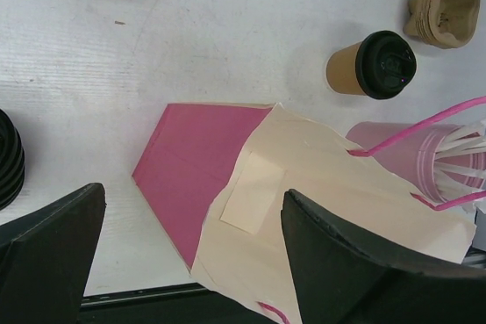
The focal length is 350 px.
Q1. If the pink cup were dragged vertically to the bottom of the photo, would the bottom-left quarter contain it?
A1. no

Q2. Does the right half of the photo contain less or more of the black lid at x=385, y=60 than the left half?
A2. more

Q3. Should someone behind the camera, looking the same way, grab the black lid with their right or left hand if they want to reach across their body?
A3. left

